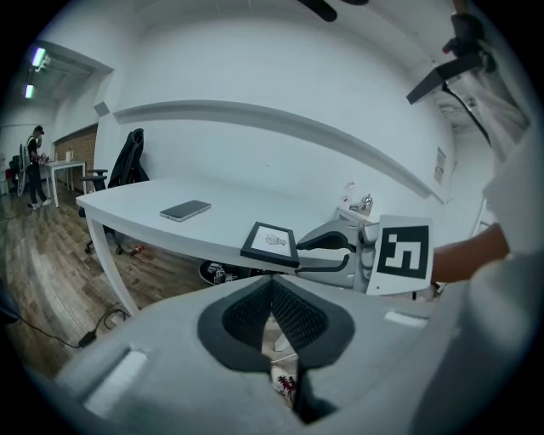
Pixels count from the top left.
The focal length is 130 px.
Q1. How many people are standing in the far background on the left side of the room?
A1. There is one person standing there.

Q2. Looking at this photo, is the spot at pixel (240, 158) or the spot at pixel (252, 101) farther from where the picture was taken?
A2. The spot at pixel (240, 158).

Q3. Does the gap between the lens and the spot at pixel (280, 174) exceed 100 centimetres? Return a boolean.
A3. True

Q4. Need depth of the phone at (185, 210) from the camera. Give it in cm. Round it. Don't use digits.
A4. Thirty-four centimetres.

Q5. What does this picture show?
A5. A fisheye view shows a gripper in a pale room, with a table holding a phone-like object and a second gripper holding a dark-framed item.

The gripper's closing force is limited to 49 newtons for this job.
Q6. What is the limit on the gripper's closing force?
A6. The closing force is limited to 49 newtons.

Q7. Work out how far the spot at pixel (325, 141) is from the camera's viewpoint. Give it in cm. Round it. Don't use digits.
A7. One hundred fifteen centimetres.

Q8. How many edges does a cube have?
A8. A cube has twelve edges.

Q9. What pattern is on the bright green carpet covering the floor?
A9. No green carpet; the floor is brown and wood-like.

